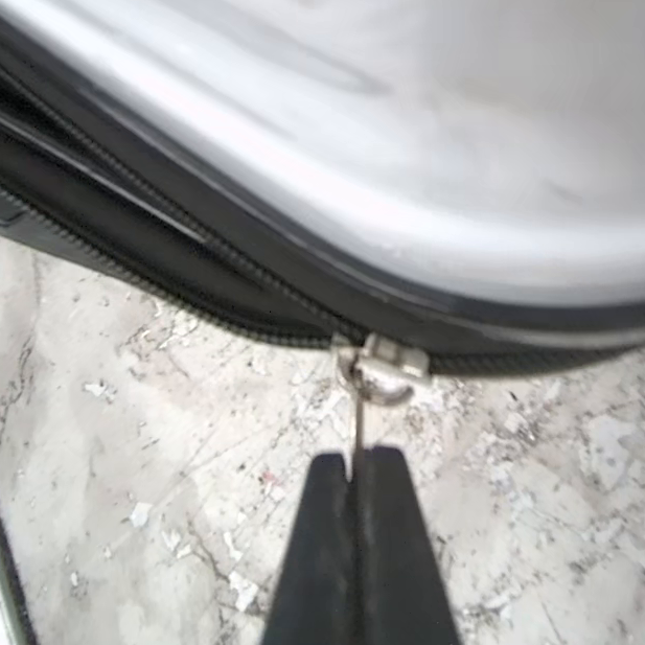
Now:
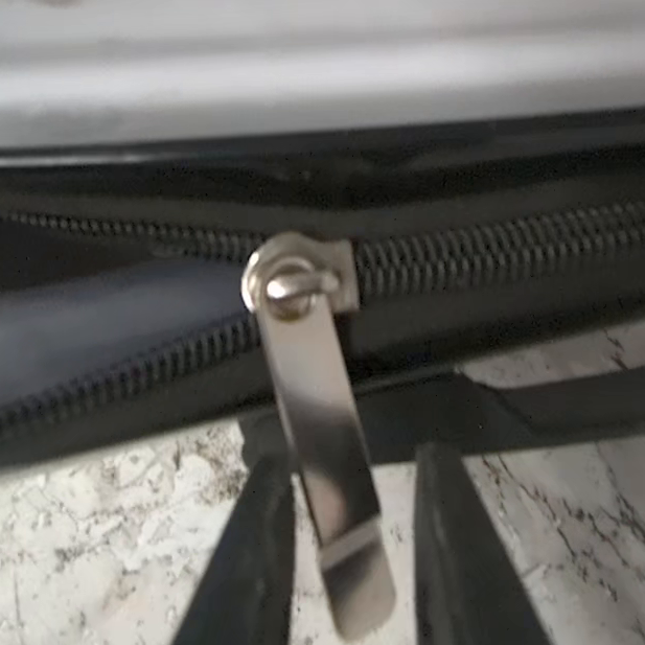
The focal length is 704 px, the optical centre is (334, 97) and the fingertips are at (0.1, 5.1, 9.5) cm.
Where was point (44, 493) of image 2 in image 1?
[536, 513]
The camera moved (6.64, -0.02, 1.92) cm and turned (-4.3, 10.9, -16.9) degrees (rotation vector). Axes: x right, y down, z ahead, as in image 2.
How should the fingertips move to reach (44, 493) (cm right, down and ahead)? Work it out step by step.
Match in image 1: (536, 513)
Lens distortion: small
Corrected for the turn = (536, 513) rotated by (4.3, -10.9, 16.9) degrees = (281, 457)
Disparity in x = 281 - 44 = 237 px
Pixels from centre = 281 - 334 = -53 px
Depth = (focal length × move right - pixels from centre × move ahead) / disparity = (704 × 6.64 - (-53) × 1.92) / 237 = (4674.56 - (-101.76)) / 237 = 4776.32 / 237 = 20.2 cm
Right of the camera ≈ -8.3 cm
Down from the camera ≈ 10.7 cm
Offset = (right, down, depth) - fingertips = (-8.3, 10.7, 20.2) - (0.1, 5.1, 9.5) = (-8.4, 5.6, 10.7) cm
Is that point where the fingertips would close? no
